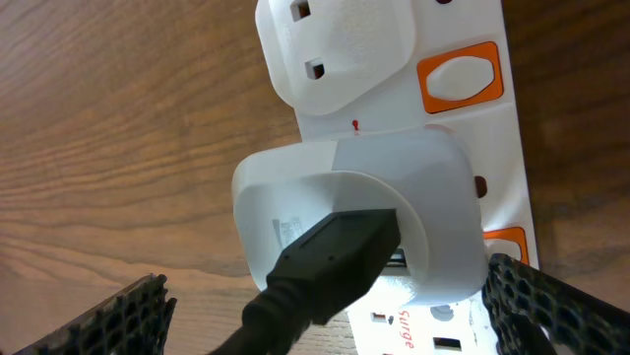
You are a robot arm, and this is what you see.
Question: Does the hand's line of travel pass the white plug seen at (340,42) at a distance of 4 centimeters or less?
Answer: No.

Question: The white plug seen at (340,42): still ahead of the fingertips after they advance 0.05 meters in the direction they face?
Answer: No.

